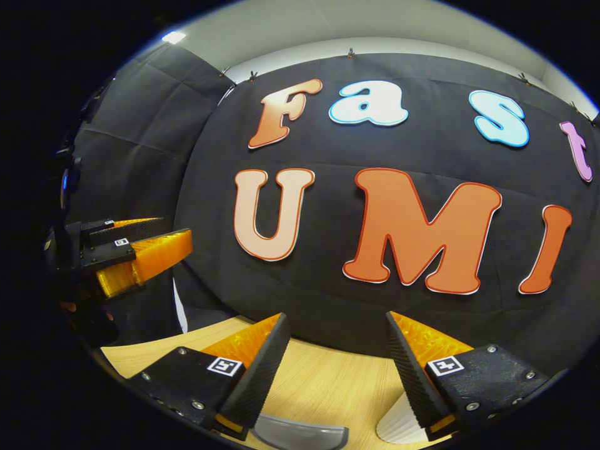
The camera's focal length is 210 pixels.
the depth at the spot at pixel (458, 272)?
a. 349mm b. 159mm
a. 349mm
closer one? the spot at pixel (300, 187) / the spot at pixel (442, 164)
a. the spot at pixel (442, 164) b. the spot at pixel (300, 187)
a. the spot at pixel (442, 164)
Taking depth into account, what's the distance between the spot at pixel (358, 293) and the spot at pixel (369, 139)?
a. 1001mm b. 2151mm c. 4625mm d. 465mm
d. 465mm
